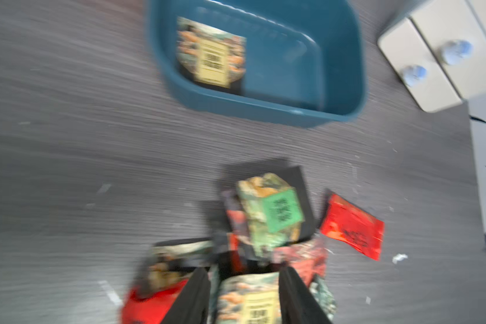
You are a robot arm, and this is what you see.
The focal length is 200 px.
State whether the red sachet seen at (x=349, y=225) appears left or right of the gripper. right
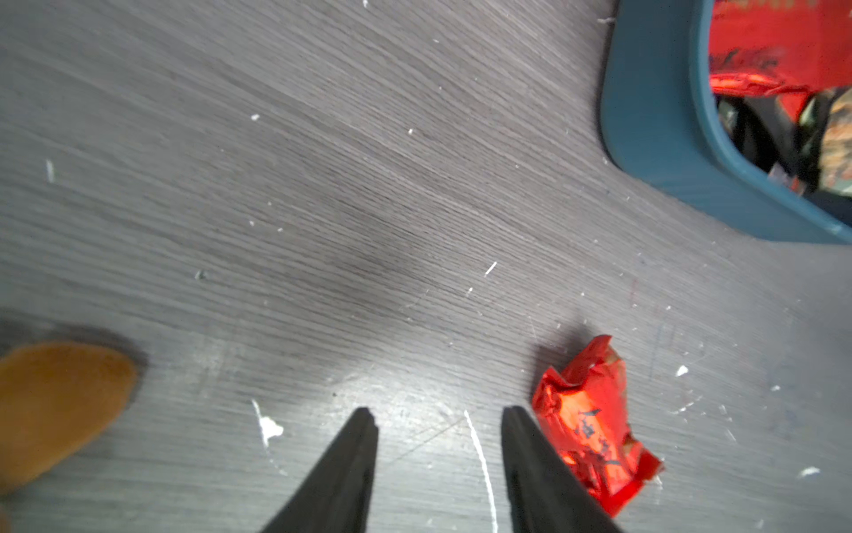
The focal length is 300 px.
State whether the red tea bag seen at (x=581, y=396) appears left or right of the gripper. right
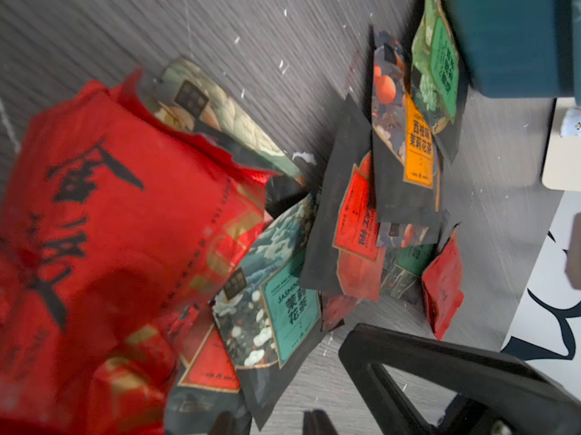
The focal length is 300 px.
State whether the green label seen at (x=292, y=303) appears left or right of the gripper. right
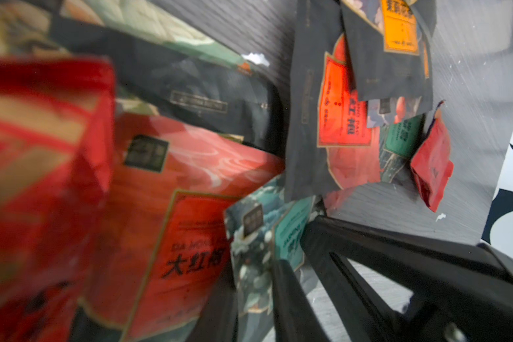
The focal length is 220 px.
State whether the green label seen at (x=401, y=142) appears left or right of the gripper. right
